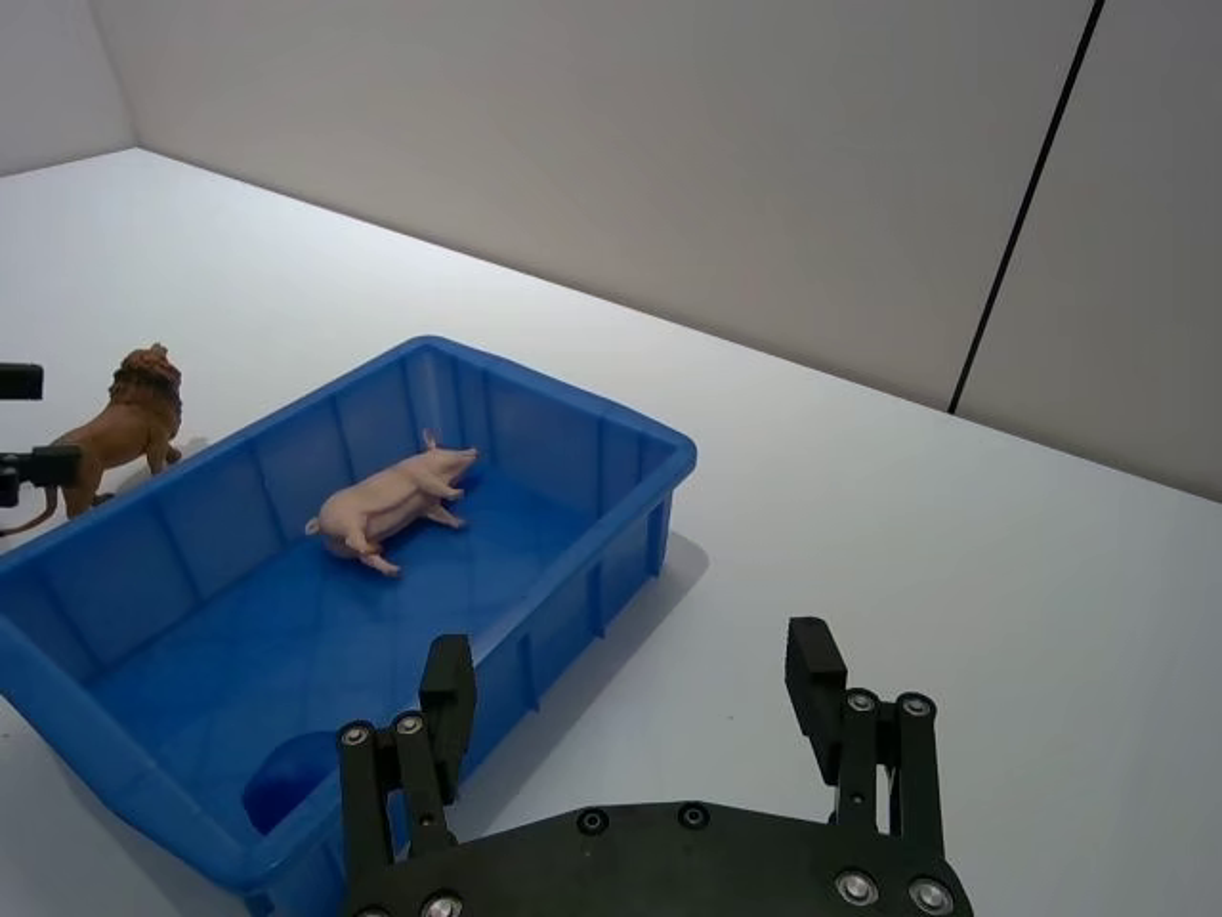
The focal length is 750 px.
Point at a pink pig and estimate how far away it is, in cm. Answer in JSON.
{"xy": [363, 514], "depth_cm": 35.8}
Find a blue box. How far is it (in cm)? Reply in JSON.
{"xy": [184, 635], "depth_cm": 33.4}
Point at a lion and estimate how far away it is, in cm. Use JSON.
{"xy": [138, 425], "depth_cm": 39.0}
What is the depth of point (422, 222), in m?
0.681
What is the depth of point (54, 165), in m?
0.811
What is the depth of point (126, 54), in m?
0.801
